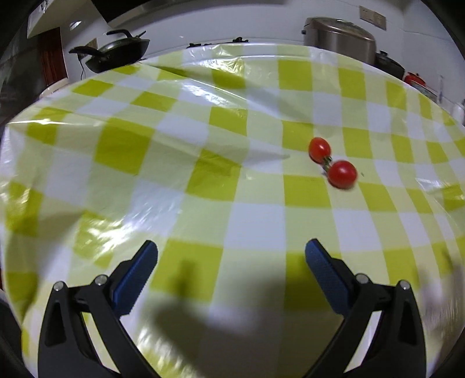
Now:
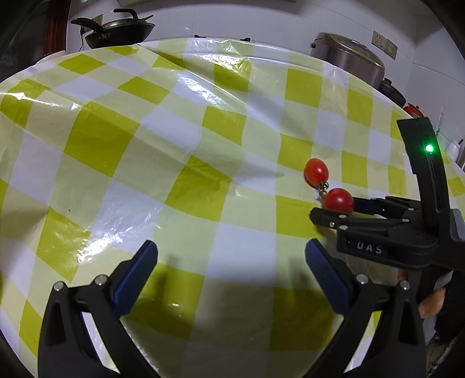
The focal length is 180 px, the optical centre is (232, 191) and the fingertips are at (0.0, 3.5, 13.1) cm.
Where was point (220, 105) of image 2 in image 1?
[223, 104]
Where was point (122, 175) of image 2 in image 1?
[146, 173]
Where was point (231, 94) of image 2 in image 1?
[231, 92]
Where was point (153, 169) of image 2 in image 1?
[171, 165]
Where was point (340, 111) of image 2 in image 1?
[334, 90]
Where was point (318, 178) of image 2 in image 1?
[321, 154]
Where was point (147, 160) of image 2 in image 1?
[165, 158]
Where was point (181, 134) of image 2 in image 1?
[191, 133]
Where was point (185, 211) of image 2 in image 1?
[203, 197]
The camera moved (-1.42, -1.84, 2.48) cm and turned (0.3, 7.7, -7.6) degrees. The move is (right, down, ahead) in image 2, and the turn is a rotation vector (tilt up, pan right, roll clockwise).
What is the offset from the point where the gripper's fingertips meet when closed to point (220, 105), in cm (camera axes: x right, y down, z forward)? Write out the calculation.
Match in image 1: (223, 104)
Lens distortion: too large to triangulate
Depth by eye ≈ 23.1 cm
Right of the camera ≈ -1.8 cm
Down from the camera ≈ -12.2 cm
From the fingertips = (right, down, depth) − fingertips = (-1.8, -12.2, 23.1) − (0.0, 3.5, 13.1) = (-1.8, -15.7, 10.0) cm
Between the fingers? no
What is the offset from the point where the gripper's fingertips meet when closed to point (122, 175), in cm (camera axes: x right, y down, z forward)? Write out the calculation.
Match in image 1: (146, 173)
Lens distortion: too large to triangulate
Depth by eye ≈ 13.8 cm
Right of the camera ≈ -9.8 cm
Down from the camera ≈ -1.4 cm
From the fingertips = (right, down, depth) − fingertips = (-9.8, -1.4, 13.8) − (0.0, 3.5, 13.1) = (-9.8, -4.9, 0.7) cm
Between the fingers? no
